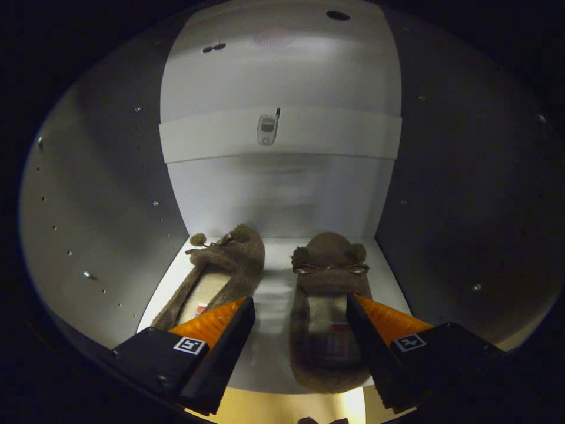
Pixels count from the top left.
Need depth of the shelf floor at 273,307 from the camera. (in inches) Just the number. 7.5
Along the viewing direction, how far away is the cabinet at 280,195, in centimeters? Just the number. 28.2
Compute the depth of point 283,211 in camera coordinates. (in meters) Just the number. 0.299
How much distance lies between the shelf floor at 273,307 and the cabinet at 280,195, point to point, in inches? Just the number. 6.9
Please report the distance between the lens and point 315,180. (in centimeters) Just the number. 26.3
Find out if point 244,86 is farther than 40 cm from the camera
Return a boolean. false
